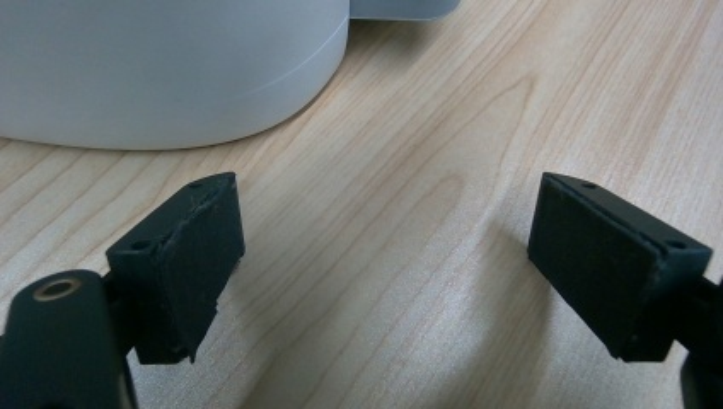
Estimate the camera's range to the point at (563,253).

It's about 80mm away.

Distance between the point at (481,343) and the point at (326,276) please

The distance is about 42mm.

Using depth, how far is the point at (377,222) from the point at (553,196)?

My estimate is 45mm.

In the actual world, the point at (464,130) is how far from the point at (563,253)?

53mm

